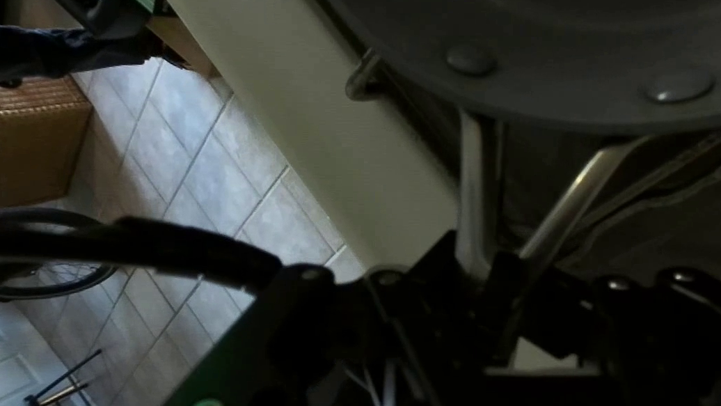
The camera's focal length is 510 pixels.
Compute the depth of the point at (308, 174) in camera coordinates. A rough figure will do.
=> about 0.3 m
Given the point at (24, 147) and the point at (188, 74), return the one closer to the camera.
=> the point at (188, 74)
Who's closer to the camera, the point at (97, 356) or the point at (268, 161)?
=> the point at (268, 161)
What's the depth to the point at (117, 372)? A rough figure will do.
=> about 3.4 m
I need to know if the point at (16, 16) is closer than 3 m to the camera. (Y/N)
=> Y
